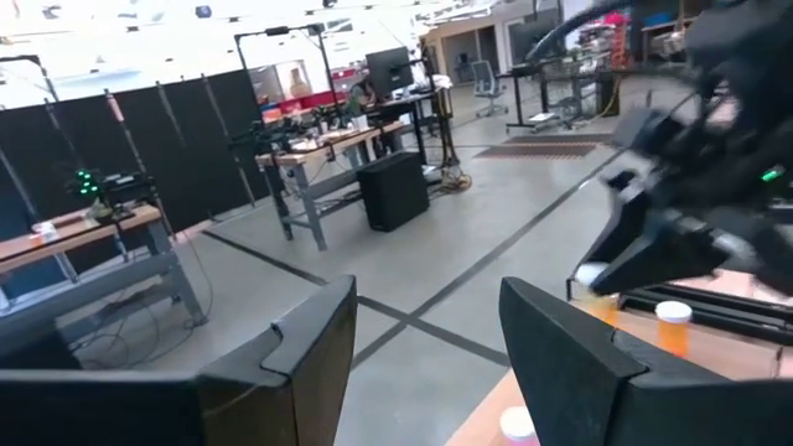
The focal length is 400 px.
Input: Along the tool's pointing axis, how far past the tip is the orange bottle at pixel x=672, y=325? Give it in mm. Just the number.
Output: 218
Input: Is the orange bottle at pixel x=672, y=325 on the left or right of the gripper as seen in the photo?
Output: right
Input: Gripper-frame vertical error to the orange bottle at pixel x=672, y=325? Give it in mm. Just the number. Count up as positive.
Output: -156
